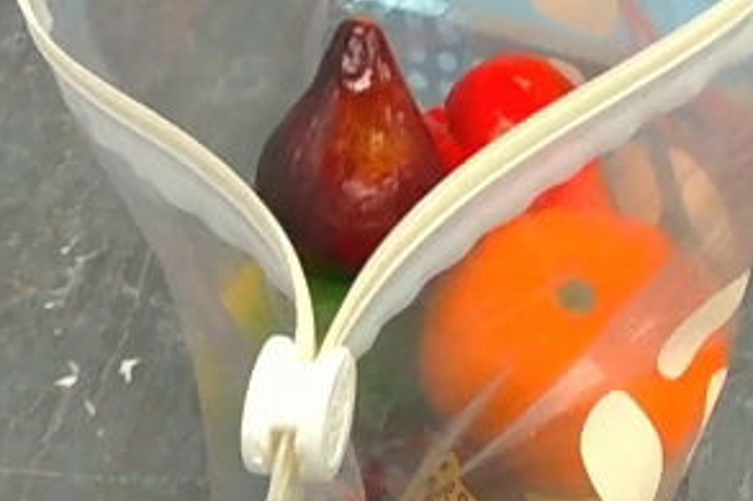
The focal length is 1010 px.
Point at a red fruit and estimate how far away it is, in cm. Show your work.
Position in the image: (507, 88)
Edges: (450, 124), (548, 63)
Size in pixels = √((548 - 450)² + (124 - 63)²) = 115 px
Actual size ≈ 3.0 cm
Distance from the camera = focal length · actual size / size in pixels = 1010 · 3.0 / 115 = 26.3 cm
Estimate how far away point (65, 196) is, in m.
0.464
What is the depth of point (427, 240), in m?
0.123
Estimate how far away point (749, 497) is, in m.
0.361
